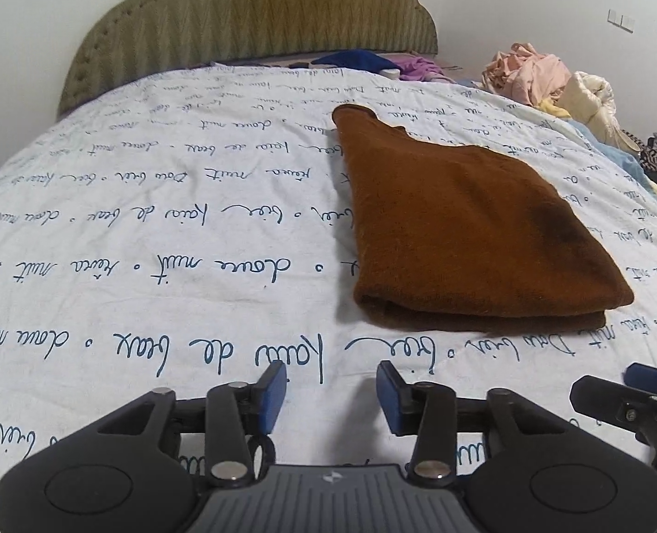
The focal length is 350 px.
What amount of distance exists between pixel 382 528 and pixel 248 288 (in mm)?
178

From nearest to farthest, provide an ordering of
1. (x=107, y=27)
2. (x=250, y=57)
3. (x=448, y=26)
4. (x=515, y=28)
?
(x=107, y=27), (x=250, y=57), (x=515, y=28), (x=448, y=26)

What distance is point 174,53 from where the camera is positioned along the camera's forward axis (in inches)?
34.80

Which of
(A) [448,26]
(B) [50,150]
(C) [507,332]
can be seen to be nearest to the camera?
(C) [507,332]

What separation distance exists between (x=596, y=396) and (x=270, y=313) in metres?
0.18

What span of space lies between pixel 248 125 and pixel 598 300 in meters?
0.42

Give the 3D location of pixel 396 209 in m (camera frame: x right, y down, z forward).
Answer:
(0.044, -0.038, 0.221)

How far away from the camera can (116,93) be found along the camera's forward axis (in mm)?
558

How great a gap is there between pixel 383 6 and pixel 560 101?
1139 millimetres

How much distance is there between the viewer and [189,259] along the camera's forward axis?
22.5cm

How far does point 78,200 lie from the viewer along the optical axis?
266mm

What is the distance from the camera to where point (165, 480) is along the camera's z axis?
5.1cm

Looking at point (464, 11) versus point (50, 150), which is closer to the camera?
point (50, 150)

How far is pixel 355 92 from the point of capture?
1.825ft

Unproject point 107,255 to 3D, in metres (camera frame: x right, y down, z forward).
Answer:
(-0.164, -0.010, 0.219)

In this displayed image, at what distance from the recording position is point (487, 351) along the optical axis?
0.19 m

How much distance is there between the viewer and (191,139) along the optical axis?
1.207ft

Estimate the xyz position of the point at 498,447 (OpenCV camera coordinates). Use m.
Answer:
(0.040, 0.042, 0.066)

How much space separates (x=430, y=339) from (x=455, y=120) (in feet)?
1.50

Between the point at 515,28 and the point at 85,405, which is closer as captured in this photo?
the point at 85,405

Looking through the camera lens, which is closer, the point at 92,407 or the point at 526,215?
the point at 92,407

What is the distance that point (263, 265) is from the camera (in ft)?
0.74

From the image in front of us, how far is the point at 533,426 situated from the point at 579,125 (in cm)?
86.0
